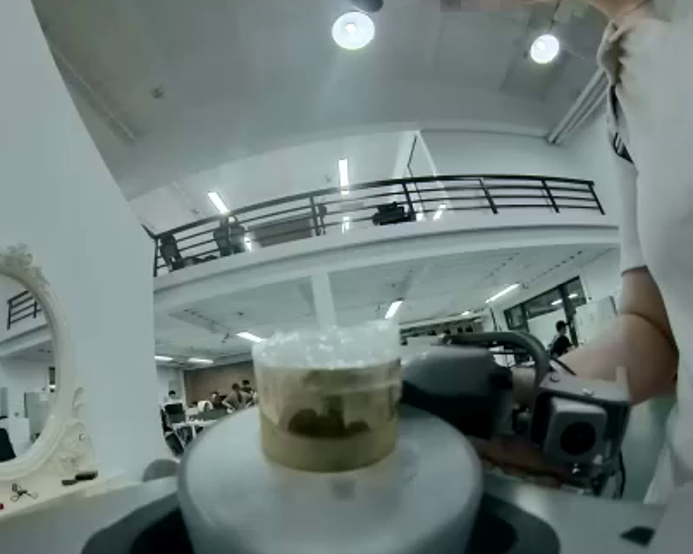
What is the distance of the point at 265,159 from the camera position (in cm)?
443.5

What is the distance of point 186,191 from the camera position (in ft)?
14.53

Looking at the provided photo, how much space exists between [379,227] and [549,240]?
8.551ft

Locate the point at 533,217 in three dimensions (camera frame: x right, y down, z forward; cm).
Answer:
(273.1, -97.5, 350.9)

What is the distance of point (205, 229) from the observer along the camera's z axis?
394.5cm

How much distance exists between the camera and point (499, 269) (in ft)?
13.52

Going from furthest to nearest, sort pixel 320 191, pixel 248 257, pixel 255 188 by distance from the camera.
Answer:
1. pixel 255 188
2. pixel 320 191
3. pixel 248 257

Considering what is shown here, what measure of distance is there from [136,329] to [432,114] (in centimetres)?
493.4

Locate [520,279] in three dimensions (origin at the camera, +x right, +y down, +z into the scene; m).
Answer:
(3.371, -0.078, 4.691)

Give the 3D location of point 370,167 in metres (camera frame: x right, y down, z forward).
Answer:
(0.471, -2.099, 5.011)

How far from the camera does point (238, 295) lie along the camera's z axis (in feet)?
11.10

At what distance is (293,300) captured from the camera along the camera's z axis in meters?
3.85

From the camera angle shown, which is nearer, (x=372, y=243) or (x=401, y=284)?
(x=372, y=243)

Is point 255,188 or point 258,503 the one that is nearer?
point 258,503

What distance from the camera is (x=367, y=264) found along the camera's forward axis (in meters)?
3.29

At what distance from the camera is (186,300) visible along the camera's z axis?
322.6 cm

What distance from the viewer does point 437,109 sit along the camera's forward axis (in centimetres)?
405.4

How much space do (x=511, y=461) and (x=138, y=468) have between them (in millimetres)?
1352

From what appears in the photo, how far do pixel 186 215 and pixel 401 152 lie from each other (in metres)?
4.34

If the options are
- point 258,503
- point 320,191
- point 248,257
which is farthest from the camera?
point 320,191

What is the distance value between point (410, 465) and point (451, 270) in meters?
4.15

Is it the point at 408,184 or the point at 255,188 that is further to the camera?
the point at 255,188

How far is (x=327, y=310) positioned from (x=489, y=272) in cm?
293.5
